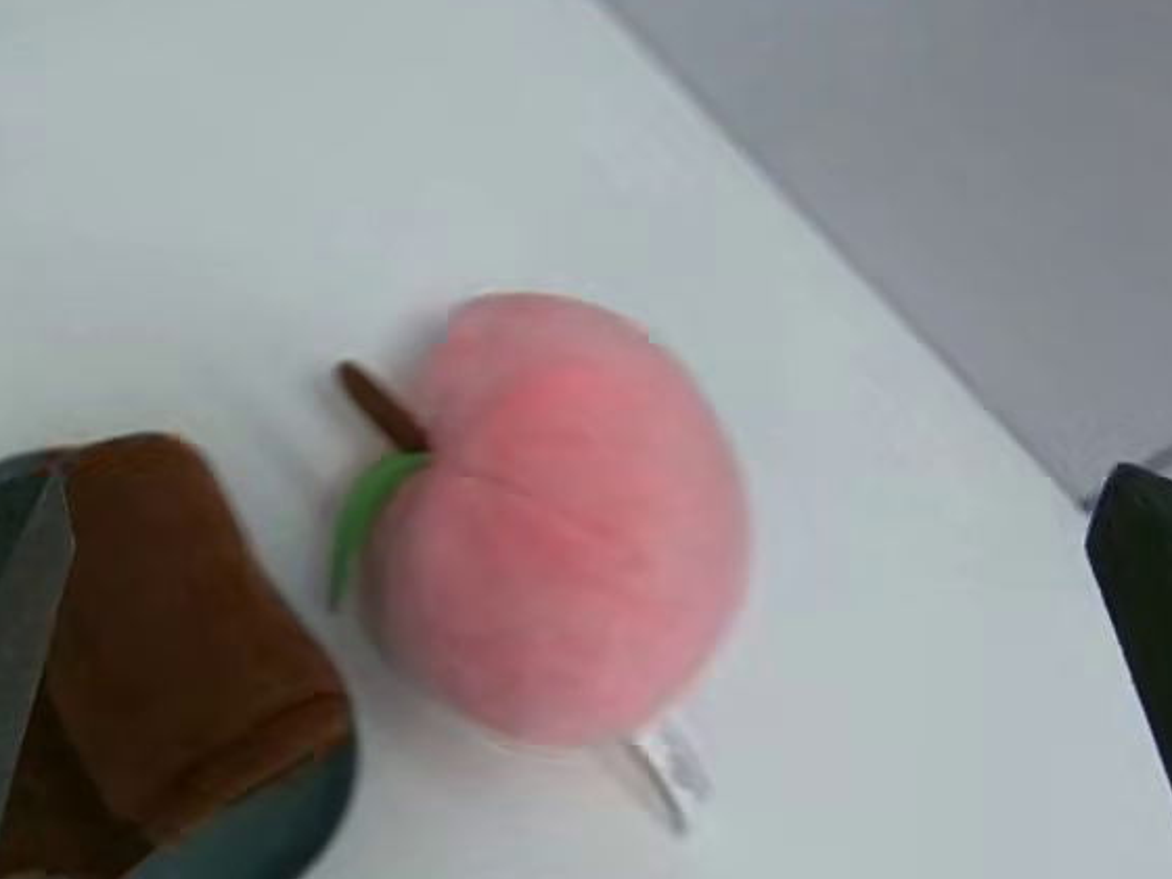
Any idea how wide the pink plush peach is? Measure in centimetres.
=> 9.0
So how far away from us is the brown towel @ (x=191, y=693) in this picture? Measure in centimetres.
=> 29.2
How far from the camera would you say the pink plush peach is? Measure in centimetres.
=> 32.7
